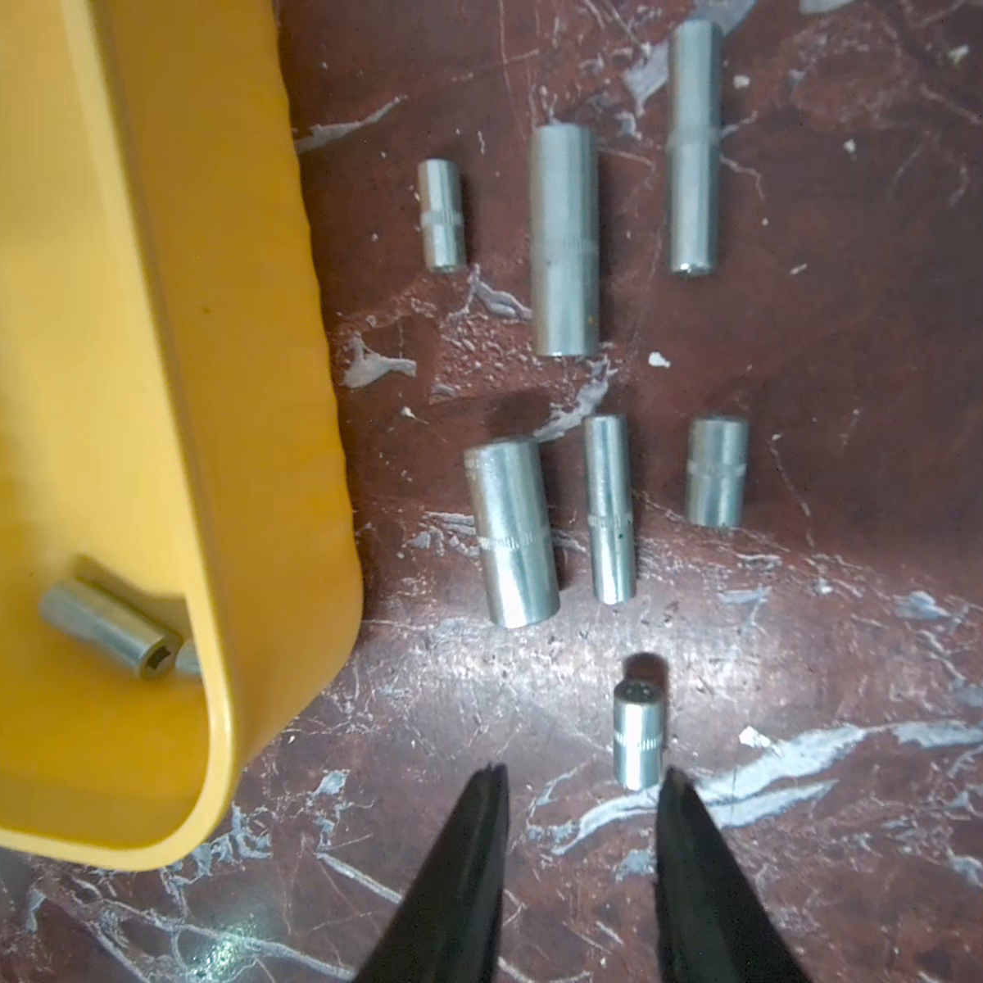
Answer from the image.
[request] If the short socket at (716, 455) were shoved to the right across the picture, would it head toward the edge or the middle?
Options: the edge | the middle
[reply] the edge
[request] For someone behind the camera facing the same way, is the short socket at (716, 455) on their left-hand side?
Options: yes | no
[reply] no
